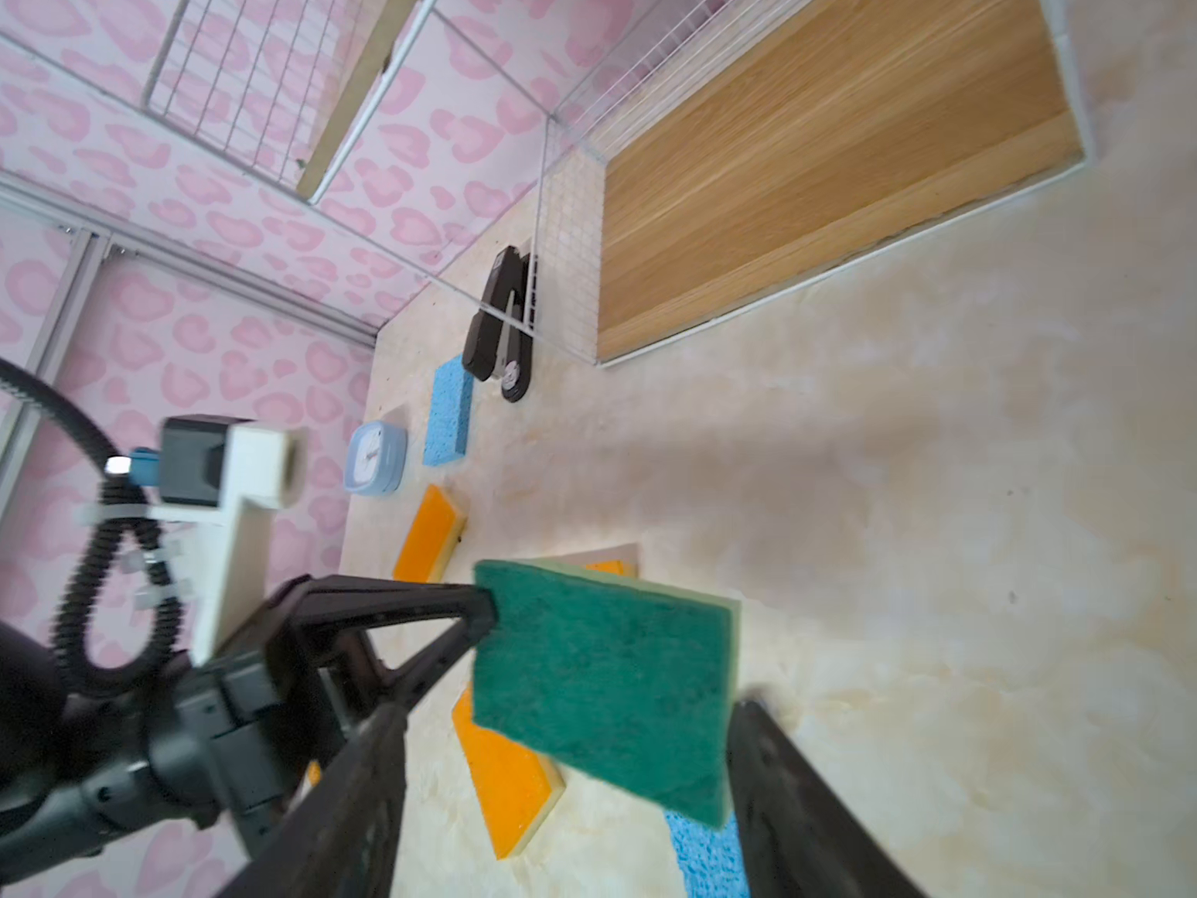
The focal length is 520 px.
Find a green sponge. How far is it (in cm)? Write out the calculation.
Position in the image: (605, 660)
Endpoints: (585, 772), (624, 578)
Size in the image = √((624 - 585)² + (772 - 578)²) = 198 px
True size ≈ 7.2 cm
Depth = focal length · true size / size in the image = 520 · 7.2 / 198 = 18.9 cm
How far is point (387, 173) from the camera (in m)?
0.651
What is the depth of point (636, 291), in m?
0.410
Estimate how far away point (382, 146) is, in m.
0.618
